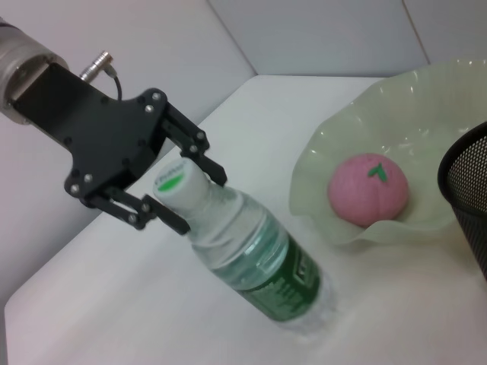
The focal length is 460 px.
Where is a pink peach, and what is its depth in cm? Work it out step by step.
Pixel: (369, 189)
Edges: (329, 202), (405, 177)
Size in the image = √((405 − 329)² + (202 − 177)²) = 80 px
Physical size ≈ 6.7 cm
Distance = focal length × physical size / size in the image = 460 × 6.7 / 80 = 38.5 cm
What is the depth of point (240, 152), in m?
0.68
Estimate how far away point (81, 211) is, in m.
0.83
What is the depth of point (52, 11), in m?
0.73
